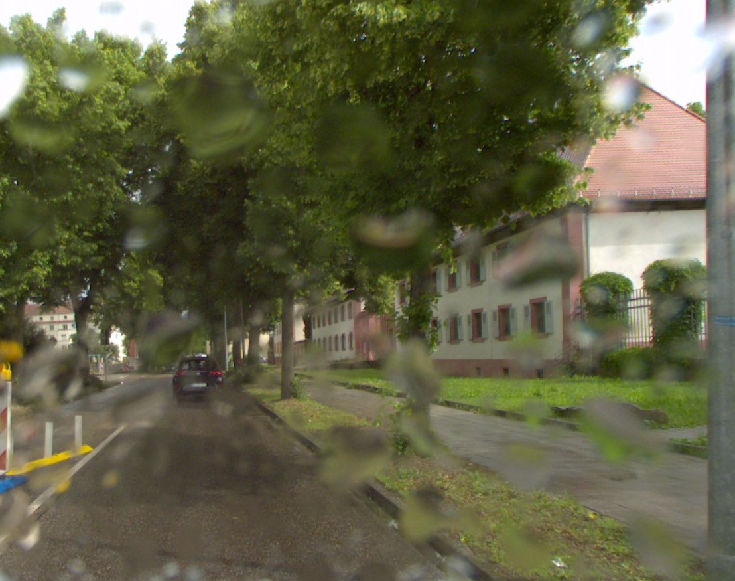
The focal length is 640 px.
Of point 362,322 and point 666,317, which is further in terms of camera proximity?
point 362,322

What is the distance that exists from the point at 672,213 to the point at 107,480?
91.7 ft

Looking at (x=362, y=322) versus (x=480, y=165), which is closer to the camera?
(x=480, y=165)

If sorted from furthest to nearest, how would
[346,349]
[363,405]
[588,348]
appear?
1. [346,349]
2. [588,348]
3. [363,405]

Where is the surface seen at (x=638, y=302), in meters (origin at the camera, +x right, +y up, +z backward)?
(10.23, -0.65, -29.77)

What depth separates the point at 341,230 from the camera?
973cm

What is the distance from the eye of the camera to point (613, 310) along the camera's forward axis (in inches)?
1054

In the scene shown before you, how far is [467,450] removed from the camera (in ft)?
28.4

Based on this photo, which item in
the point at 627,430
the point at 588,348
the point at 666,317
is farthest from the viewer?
the point at 588,348

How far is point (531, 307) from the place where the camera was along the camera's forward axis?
3211cm

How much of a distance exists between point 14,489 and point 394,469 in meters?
4.47

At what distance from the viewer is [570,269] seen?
29321 millimetres

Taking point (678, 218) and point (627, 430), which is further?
point (678, 218)

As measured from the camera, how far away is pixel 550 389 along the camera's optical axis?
18.4 metres

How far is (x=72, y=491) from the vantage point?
6.77 m

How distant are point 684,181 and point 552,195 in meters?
24.6

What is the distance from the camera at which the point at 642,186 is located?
30.0 meters

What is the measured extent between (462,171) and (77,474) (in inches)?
210

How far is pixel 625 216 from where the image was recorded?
98.1ft

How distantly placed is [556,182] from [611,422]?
5152 millimetres

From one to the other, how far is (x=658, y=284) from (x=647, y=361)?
2.54 metres

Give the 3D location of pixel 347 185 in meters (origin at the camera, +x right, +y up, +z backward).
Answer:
(-0.33, 1.29, -8.50)

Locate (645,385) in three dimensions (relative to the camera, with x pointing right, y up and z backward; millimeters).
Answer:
(7029, -2618, -19719)
